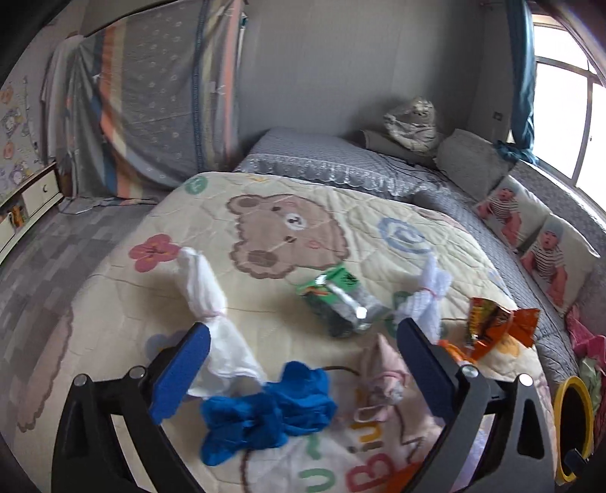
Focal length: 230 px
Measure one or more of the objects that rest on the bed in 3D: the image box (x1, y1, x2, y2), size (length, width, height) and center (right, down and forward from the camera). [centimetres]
- blue cloth: [201, 362, 337, 466], [12.0, 5.6, 4.0], [-2.9, 12.6, 14.0] cm
- green snack bag: [297, 264, 385, 338], [8.0, 6.1, 2.6], [4.2, 6.3, 24.8] cm

